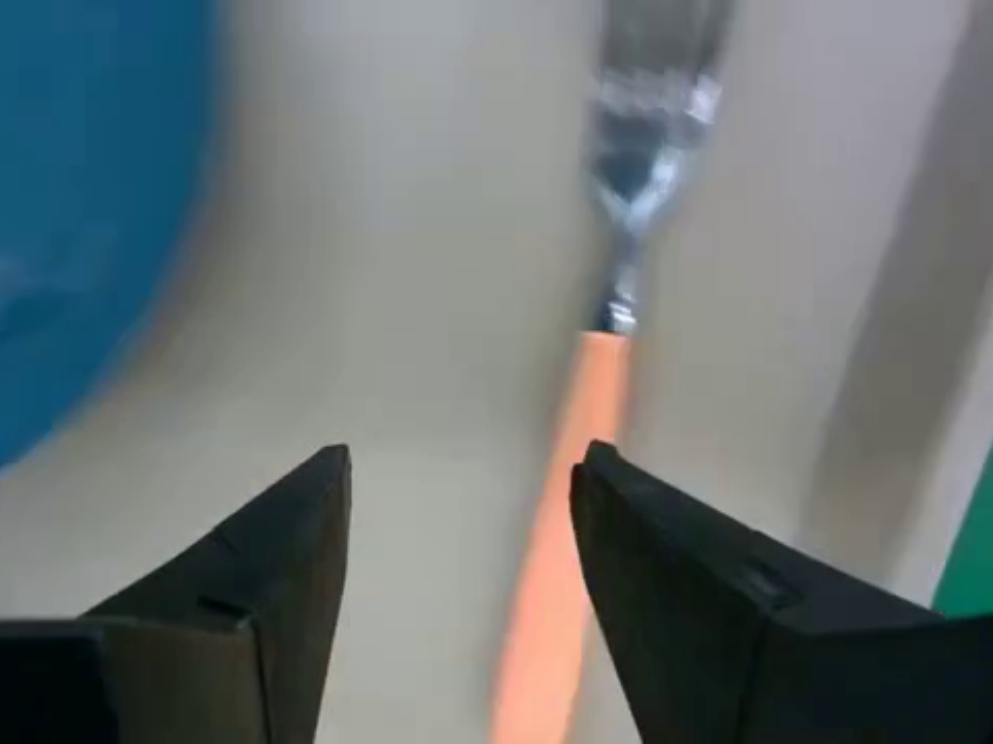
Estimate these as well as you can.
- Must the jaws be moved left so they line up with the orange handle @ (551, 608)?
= No
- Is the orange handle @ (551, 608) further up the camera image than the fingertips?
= No
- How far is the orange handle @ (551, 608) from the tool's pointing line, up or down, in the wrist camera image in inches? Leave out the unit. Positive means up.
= -2.5
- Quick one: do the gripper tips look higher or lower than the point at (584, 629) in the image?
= Higher
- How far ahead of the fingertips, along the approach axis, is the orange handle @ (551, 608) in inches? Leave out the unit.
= 1.8
